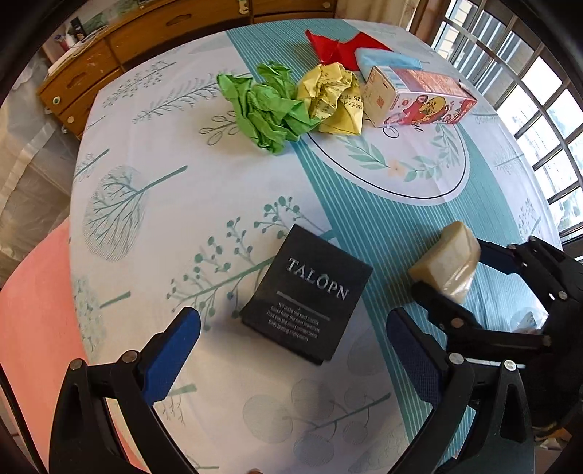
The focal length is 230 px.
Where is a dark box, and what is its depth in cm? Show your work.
Location: (302, 305)
Edges: (280, 344), (335, 246)
Size in pixels = sqrt((335 - 280)**2 + (344 - 246)**2) = 112 px
Actual size ~ 6.9 cm
Distance = focal length * actual size / size in pixels = 230 * 6.9 / 112 = 14.2 cm
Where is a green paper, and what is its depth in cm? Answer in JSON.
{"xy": [268, 114], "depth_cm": 13.7}
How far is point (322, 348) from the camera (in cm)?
12.2
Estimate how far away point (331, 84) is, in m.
0.140
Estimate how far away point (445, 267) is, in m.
0.123
